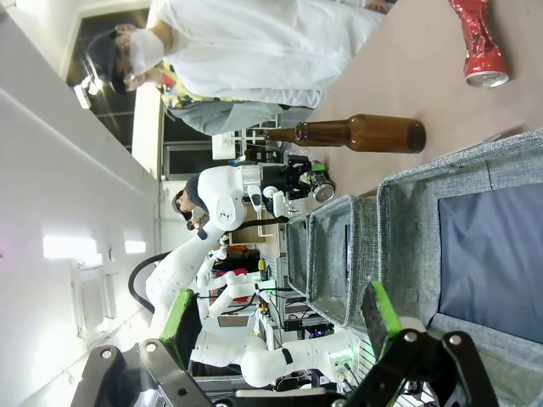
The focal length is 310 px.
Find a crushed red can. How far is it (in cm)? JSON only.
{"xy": [485, 68], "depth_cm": 23.1}
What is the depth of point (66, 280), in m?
2.173
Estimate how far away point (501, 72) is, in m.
0.225
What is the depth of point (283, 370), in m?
0.918
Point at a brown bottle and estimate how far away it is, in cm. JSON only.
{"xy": [365, 131], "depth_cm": 39.9}
